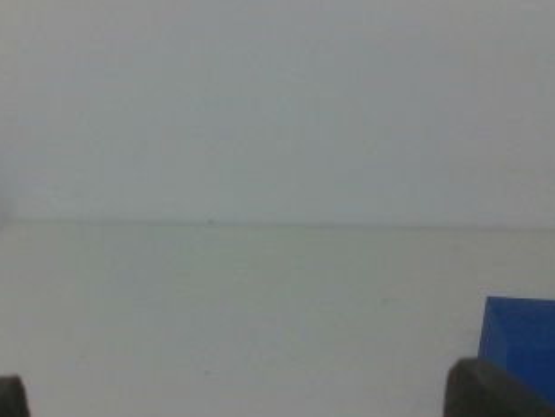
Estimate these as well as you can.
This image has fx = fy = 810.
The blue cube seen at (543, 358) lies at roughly 39.6 centimeters from the camera.
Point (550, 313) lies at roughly 42.7 centimeters from the camera.
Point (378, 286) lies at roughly 57.7 centimeters from the camera.
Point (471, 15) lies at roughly 60.3 centimeters from the camera.
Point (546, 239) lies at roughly 65.4 centimeters from the camera.
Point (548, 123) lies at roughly 63.3 centimeters from the camera.
